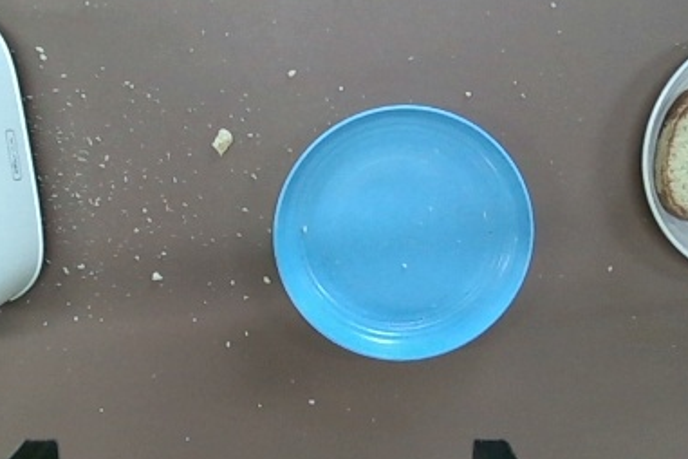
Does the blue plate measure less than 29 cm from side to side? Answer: Yep.
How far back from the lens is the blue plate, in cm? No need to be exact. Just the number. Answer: 55
